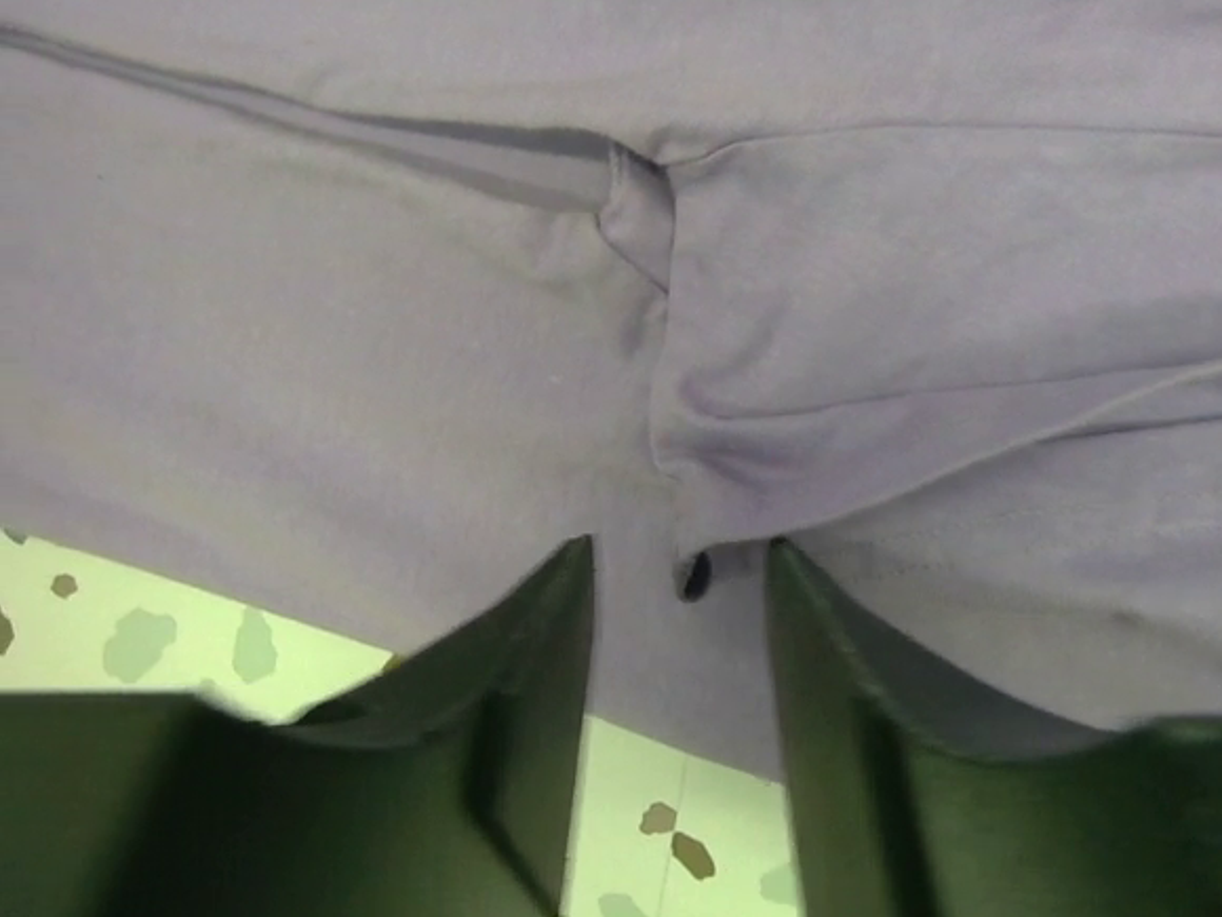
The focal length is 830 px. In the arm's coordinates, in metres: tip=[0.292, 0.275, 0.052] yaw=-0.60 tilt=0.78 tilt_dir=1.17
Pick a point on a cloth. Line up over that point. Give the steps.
Cloth: pixel (312, 321)
Where the gripper would land: (686, 553)
Gap right in the image: about -0.095 m
Gap up in the image: about 0.045 m
Image right, in the arm's axes = (cos(yaw), sin(yaw)) = (cos(-0.60), sin(-0.60)) = (0.825, -0.565)
Image up, in the arm's axes = (-sin(yaw), cos(yaw)) = (0.565, 0.825)
Move = gap right * image right + gap up * image up = -0.095 * (0.825, -0.565) + 0.045 * (0.565, 0.825) = (-0.053, 0.091) m
Goal = tip + move = (0.292, 0.275) + (-0.053, 0.091) = (0.239, 0.366) m
Length of the move = sqrt((-0.053)^2 + 0.091^2) = 0.105 m
Lined up before the move (within 0.02 m)? 0.105 >= 0.02, so no
